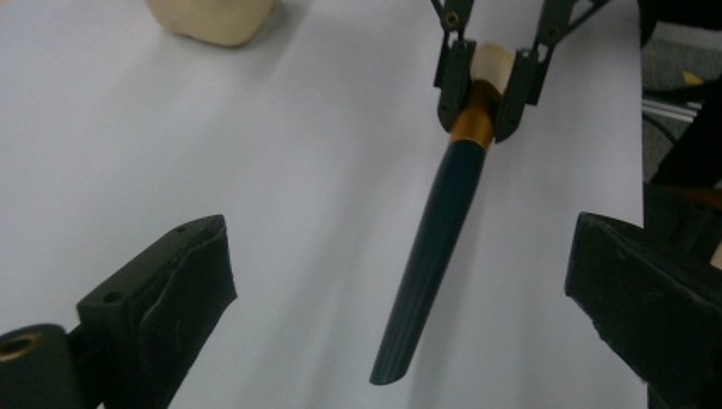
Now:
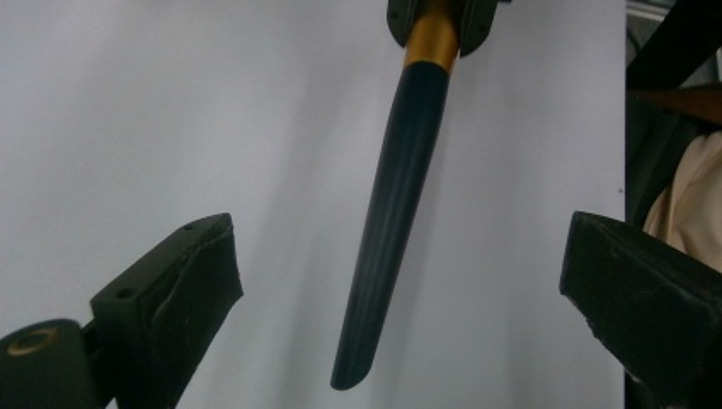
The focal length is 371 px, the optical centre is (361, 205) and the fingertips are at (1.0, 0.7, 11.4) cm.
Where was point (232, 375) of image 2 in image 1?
[266, 397]
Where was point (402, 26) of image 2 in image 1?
[449, 116]
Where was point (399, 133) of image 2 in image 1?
[442, 187]
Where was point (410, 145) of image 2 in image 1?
[451, 196]
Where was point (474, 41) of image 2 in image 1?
[506, 131]
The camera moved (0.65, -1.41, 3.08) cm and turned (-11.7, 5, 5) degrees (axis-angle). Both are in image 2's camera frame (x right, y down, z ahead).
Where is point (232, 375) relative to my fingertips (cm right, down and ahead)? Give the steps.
In image 1: (266, 397)
Lens distortion: small
Corrected for the turn = (266, 397) rotated by (11.7, -5, -5) degrees = (253, 321)
Shift in y = 321 - 375 = -54 px
Pixels from centre = 321 - 205 = 116 px
Depth = (focal length * move down - pixels from centre * move ahead) / shift = (371 * (-1.41) - 116 * 3.08) / (-54) = (-523.11 - 357.28) / (-54) = -880.39 / (-54) = 16.3 cm
Right of the camera = (x - centre x) * depth / focal length = (232 - 361) * 16.3 / 371 = -5.7 cm
Down from the camera = (y - centre y) * depth / focal length = (375 - 205) * 16.3 / 371 = 7.5 cm
From the fingertips = (right, down, depth) - fingertips = (-5.7, 7.5, 16.3) - (1.0, 0.7, 11.4) = (-6.7, 6.8, 4.9) cm
Between the fingers? no
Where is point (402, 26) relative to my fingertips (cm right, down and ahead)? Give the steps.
In image 1: (449, 116)
Lens distortion: small
Corrected for the turn = (449, 116) rotated by (11.7, -5, -5) degrees = (409, 26)
Shift in x = 409 - 402 = 7 px, too small to triangulate
Depth ~ 13.3 cm
Right of the camera = (x - centre x) * depth / focal length = (402 - 361) * 13.3 / 371 = 1.5 cm
Down from the camera = (y - centre y) * depth / focal length = (26 - 205) * 13.3 / 371 = -6.4 cm
From the fingertips = (right, down, depth) - fingertips = (1.5, -6.4, 13.3) - (1.0, 0.7, 11.4) = (0.5, -7.1, 1.9) cm
Between the fingers? no
